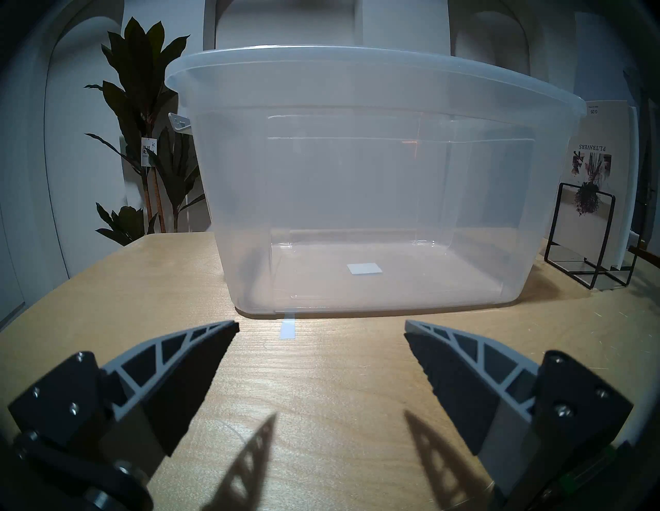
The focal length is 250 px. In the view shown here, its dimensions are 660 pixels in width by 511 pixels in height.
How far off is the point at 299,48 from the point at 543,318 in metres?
0.344

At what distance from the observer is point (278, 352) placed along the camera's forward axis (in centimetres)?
20.8

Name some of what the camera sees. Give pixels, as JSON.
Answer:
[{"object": "clear storage box", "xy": [371, 178]}]

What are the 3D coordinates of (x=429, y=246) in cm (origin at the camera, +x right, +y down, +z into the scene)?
(9.8, -0.7, 22.9)

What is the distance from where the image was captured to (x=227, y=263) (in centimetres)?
23.0

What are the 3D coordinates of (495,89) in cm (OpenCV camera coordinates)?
(13.4, -12.9, 16.7)

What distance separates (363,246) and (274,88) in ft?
0.467

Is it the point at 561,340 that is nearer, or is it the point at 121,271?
the point at 561,340

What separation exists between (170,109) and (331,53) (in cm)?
136.4

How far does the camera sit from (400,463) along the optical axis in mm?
121

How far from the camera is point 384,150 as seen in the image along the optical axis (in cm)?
18.9

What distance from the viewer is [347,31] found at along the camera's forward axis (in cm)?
123.7

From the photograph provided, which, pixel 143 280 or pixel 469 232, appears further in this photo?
pixel 143 280

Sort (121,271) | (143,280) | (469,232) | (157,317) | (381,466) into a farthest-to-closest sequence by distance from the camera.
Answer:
(121,271)
(143,280)
(157,317)
(469,232)
(381,466)

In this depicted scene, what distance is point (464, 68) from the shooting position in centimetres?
15.7

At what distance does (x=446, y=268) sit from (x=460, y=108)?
5.66 inches

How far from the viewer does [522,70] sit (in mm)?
1376

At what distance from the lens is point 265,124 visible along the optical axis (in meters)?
0.176
